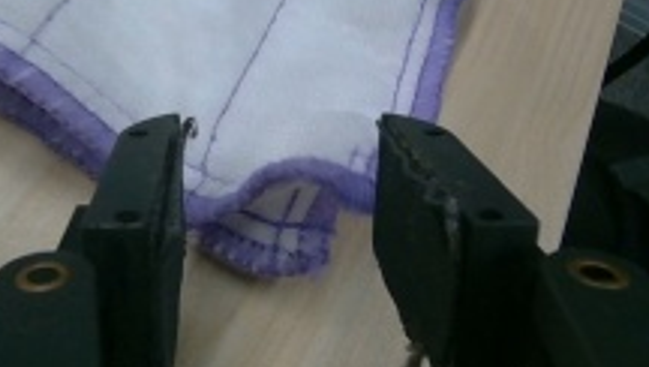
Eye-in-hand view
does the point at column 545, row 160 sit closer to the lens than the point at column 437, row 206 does No.
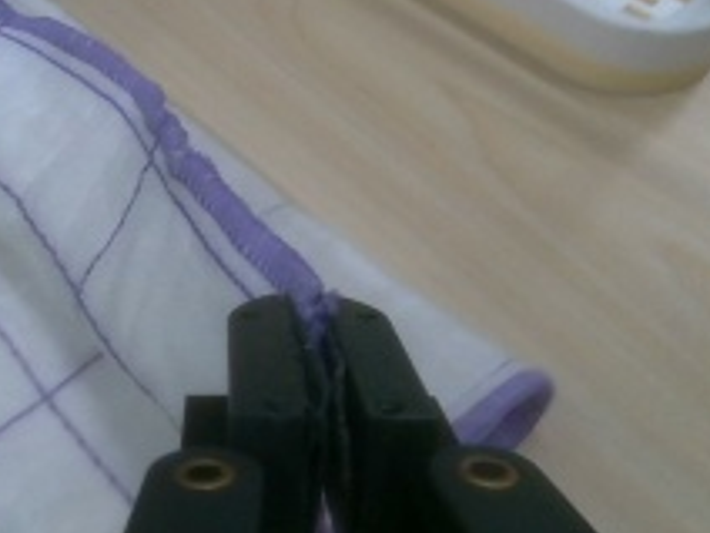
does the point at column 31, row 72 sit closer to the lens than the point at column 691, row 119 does Yes.
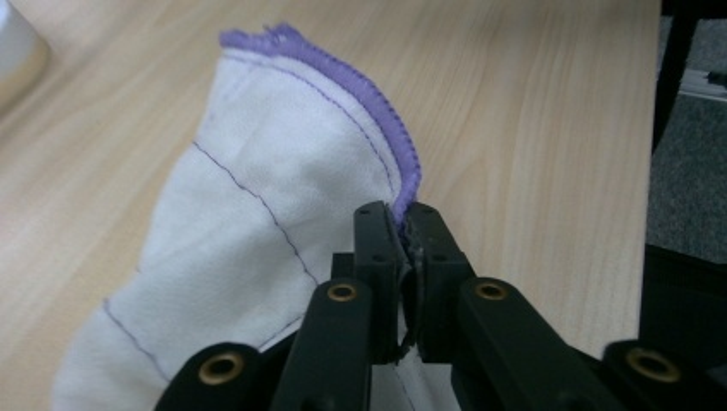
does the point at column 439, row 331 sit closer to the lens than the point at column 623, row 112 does Yes.
